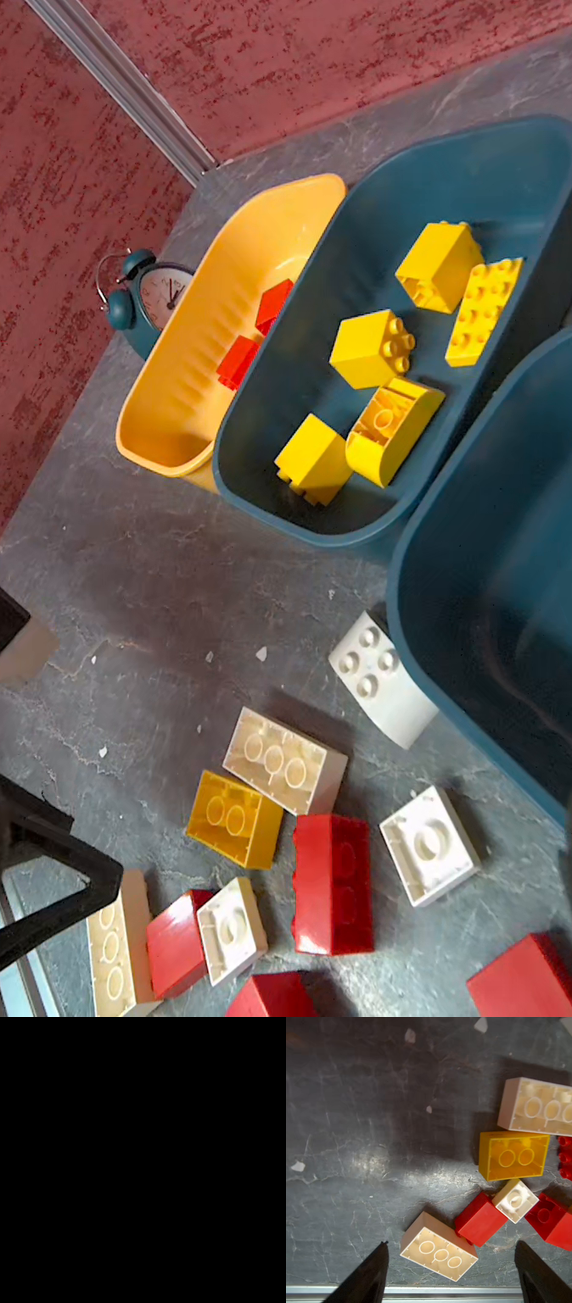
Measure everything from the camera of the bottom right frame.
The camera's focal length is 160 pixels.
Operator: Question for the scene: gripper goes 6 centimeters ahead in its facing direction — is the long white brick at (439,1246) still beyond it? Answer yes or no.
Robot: No
